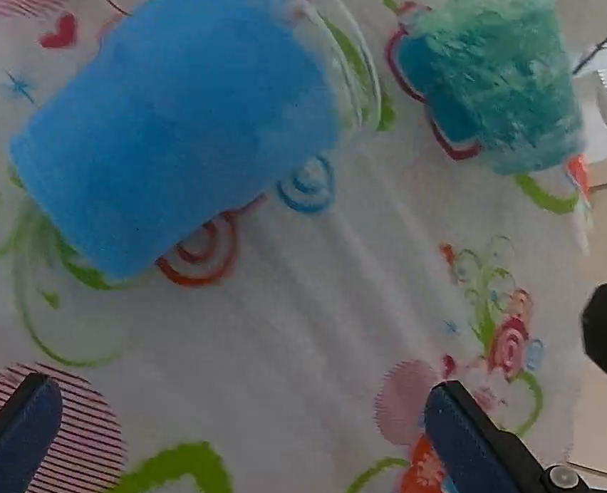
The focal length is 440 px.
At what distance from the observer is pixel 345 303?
16.4cm

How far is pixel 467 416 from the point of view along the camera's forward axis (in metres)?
0.095

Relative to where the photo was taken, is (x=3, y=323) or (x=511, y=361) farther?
(x=511, y=361)

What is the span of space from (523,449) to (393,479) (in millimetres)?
102

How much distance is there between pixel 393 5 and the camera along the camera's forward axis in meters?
0.193

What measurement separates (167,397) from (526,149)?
0.170 meters

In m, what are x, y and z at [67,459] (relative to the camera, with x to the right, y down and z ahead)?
(-0.078, 0.073, 0.120)

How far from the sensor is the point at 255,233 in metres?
0.153

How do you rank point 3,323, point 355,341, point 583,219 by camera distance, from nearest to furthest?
point 3,323 < point 355,341 < point 583,219

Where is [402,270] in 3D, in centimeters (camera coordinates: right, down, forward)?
(4.0, 1.0, 17.5)

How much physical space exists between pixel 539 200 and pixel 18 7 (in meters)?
0.266

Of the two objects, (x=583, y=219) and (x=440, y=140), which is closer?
(x=440, y=140)

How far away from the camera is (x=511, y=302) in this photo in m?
0.200

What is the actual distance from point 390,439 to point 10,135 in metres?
0.187

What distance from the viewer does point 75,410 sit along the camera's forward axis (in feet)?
0.406

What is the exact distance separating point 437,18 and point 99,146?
148mm

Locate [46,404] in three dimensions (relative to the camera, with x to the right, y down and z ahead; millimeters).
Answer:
(-64, 41, 92)

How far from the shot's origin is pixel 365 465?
0.530ft

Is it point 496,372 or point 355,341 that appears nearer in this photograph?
point 355,341

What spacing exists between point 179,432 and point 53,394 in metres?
0.052

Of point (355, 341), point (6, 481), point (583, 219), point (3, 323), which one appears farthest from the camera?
point (583, 219)

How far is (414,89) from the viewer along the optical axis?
189 mm

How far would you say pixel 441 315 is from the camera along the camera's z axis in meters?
0.181
